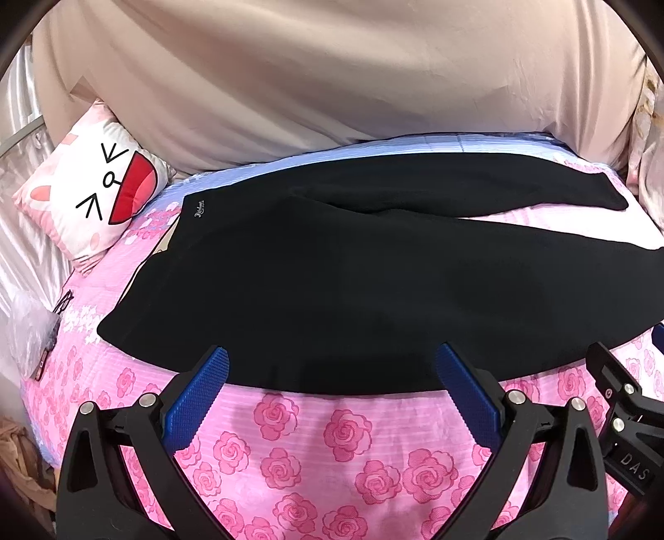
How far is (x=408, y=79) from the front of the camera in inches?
11.86

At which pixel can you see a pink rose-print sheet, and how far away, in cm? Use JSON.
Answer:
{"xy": [323, 447], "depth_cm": 14.4}

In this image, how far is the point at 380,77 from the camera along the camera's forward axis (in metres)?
0.306

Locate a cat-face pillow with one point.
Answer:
[95, 194]

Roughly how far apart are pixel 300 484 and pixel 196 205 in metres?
0.451

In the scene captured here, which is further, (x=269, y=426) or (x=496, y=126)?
(x=496, y=126)

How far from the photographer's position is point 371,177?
0.348 meters

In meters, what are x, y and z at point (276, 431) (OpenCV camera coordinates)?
(-0.040, 0.118, 0.158)

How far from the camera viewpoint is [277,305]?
22.4 cm

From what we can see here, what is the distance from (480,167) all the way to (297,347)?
0.378 meters

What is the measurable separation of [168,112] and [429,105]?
0.518m

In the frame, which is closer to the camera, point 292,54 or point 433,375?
point 433,375

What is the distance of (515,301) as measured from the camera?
0.181 metres

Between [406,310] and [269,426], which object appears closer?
[269,426]

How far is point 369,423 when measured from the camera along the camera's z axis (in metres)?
0.151

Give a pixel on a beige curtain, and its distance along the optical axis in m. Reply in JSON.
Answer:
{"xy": [332, 75], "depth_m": 0.311}

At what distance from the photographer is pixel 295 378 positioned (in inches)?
7.07

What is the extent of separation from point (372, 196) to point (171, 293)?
26.7 cm

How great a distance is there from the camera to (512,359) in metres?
0.149

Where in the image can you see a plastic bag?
(28,332)

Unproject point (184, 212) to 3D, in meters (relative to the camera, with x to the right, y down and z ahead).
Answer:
(-0.273, -0.109, 0.411)
